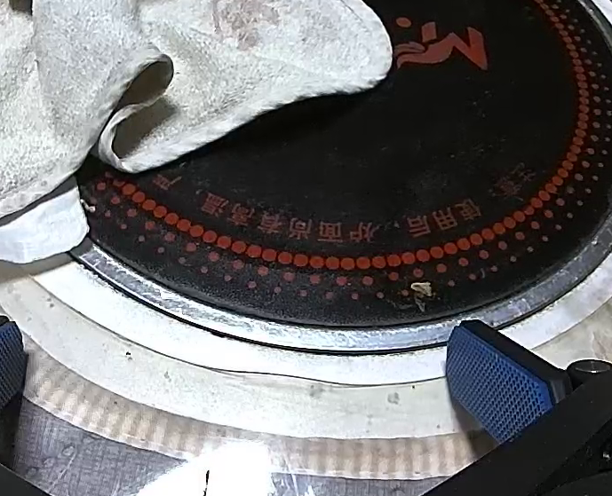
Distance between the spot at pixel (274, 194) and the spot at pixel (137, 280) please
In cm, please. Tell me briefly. Close to 4.6 centimetres.
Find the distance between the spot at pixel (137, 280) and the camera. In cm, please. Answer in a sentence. I'd estimate 16.6 centimetres.
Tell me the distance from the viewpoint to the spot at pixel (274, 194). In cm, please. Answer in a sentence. The spot at pixel (274, 194) sits about 18.5 centimetres away.
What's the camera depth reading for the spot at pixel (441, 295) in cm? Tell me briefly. Roughly 17.1 centimetres from the viewpoint.
